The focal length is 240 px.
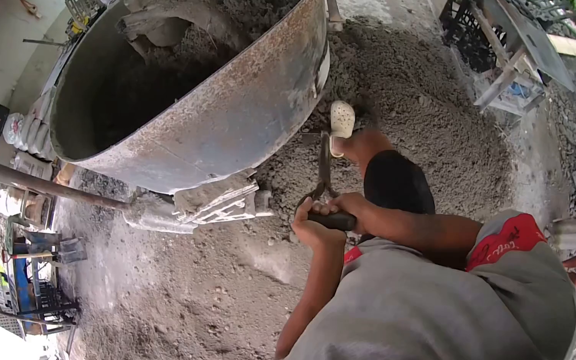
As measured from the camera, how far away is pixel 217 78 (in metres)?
0.446

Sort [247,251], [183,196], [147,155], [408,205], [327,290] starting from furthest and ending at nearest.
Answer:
[247,251]
[183,196]
[147,155]
[408,205]
[327,290]

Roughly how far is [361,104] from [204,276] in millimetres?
1370

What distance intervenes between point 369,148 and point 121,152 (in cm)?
65.1

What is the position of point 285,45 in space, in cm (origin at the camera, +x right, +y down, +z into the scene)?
(-0.6, -33.5, 51.6)

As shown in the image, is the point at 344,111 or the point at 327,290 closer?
the point at 327,290

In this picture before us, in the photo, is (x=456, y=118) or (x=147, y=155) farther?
(x=456, y=118)

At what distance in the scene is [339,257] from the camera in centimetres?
39.8

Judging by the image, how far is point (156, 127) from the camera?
46.2 centimetres

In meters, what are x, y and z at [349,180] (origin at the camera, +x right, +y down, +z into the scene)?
(0.311, 0.000, 1.159)

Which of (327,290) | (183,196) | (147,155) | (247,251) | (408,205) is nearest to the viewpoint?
(327,290)

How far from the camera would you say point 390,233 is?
378 mm

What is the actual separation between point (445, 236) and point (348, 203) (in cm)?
19.7

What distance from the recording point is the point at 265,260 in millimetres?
1295

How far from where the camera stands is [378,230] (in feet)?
1.287

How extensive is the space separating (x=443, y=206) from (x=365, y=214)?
916mm

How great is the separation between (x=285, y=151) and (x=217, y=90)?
72.6 centimetres

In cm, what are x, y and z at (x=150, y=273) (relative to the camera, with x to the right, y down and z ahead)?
(-100.4, 66.6, 139.4)

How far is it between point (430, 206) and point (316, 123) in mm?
732

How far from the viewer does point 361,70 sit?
1124mm

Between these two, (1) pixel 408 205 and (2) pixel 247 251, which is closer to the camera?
(1) pixel 408 205

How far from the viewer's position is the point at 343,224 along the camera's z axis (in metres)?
0.418

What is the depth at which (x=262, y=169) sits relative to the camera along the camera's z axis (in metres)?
1.264
